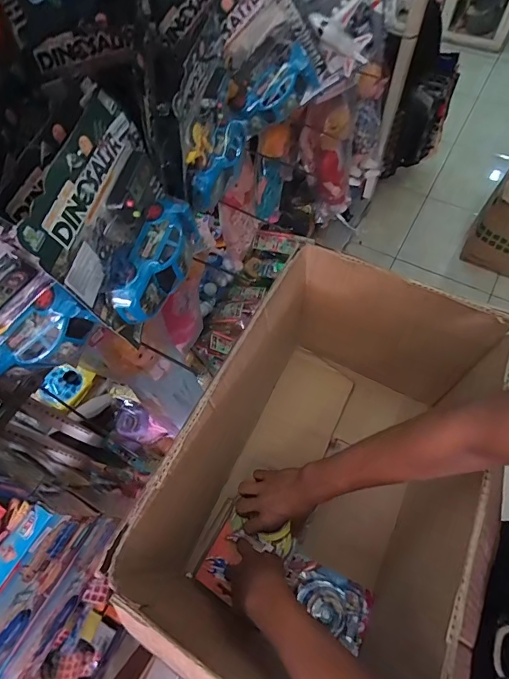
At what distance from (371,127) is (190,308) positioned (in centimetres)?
84.7

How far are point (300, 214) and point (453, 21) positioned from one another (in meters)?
1.458

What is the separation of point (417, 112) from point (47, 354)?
1.521 metres

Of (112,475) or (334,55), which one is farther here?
(112,475)

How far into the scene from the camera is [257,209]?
114.4cm

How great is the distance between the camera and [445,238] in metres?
1.810

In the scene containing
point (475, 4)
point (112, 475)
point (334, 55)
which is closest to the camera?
point (334, 55)

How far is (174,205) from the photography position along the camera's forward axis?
0.489 meters

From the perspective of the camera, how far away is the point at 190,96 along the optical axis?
48.1 cm

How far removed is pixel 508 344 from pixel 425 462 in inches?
7.96

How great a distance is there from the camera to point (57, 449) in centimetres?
102.3

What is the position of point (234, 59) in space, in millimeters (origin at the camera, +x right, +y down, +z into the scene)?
(-30, -418, 601)

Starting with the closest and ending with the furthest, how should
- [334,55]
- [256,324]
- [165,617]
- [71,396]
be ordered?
1. [165,617]
2. [256,324]
3. [334,55]
4. [71,396]

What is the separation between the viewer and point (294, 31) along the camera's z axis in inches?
23.67

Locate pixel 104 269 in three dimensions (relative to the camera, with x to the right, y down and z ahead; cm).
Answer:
(-15.7, -7.3, 42.4)

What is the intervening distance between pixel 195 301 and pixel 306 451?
19.09 inches

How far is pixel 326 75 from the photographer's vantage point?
2.509ft

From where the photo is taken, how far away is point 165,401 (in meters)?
0.918

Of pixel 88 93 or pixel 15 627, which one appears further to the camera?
pixel 15 627

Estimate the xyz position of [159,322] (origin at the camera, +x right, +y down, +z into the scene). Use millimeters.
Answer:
(-209, -38, 884)

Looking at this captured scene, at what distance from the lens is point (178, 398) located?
92.9 centimetres

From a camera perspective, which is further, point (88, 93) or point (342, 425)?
point (342, 425)

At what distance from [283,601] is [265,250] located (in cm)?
122.6
